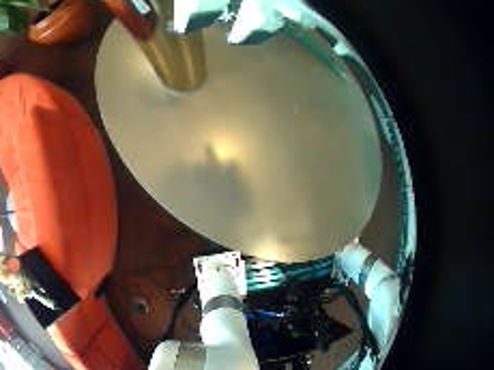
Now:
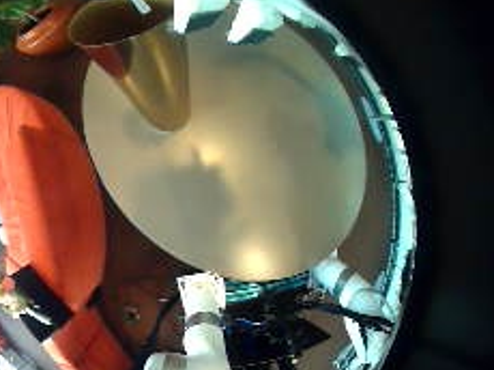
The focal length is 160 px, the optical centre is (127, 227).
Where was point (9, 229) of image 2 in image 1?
[20, 213]
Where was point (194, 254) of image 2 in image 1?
[214, 229]
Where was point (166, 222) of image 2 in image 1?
[184, 192]
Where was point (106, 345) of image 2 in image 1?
[112, 336]
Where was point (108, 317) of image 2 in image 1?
[116, 308]
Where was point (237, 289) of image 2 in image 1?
[257, 276]
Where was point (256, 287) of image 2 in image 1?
[278, 273]
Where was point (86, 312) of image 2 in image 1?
[94, 301]
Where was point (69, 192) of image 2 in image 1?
[82, 174]
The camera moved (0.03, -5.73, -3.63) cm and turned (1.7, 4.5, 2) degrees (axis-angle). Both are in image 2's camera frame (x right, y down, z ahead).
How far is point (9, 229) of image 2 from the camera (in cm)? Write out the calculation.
Same point in image 1: (20, 213)
Lens distortion: too large to triangulate
Depth ≈ 112.6 cm
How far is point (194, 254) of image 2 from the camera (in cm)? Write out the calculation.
Same point in image 1: (214, 229)
Lens distortion: too large to triangulate
Depth ≈ 36.9 cm
